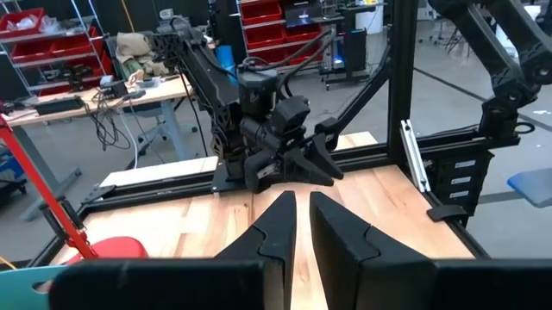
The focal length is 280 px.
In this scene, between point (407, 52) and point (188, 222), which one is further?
point (188, 222)

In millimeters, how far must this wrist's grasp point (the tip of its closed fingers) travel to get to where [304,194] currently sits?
489

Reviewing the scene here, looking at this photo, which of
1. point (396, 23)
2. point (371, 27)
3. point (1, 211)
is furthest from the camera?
point (371, 27)

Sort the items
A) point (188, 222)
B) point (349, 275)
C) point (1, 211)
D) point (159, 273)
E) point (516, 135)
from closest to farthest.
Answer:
point (159, 273), point (349, 275), point (188, 222), point (516, 135), point (1, 211)

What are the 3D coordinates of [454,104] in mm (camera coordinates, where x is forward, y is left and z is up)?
(2853, -1820, 546)

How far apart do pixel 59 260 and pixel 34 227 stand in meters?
2.09

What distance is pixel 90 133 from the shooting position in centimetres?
360.8

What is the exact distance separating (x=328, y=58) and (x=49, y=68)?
3.89 metres

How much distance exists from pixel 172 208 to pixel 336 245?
60.4cm

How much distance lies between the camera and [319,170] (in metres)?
0.41

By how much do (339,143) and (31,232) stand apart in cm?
238.7

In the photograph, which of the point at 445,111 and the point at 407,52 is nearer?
the point at 407,52

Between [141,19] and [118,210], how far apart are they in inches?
165.82

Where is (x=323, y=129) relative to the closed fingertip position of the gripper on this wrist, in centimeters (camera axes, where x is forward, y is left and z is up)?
(35.5, -6.4, 6.5)

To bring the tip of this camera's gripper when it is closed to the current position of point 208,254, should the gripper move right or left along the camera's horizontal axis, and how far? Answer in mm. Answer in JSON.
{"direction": "left", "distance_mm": 132}

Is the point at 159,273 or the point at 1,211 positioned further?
the point at 1,211

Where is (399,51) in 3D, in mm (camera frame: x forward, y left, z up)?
(514, -225, 197)

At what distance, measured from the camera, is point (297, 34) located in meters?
3.94

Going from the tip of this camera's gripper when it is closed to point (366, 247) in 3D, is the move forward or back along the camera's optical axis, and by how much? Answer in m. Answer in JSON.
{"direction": "back", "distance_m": 0.047}

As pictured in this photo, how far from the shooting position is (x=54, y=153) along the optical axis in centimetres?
319.2

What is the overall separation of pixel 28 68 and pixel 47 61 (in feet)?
1.14

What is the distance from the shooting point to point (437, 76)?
3.66 meters

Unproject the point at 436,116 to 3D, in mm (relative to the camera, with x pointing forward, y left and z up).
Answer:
(2681, -1532, 395)

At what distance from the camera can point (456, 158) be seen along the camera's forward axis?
62.9 cm

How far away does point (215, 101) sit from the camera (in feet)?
1.72

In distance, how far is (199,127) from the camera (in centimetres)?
287.5

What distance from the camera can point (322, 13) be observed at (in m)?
3.70
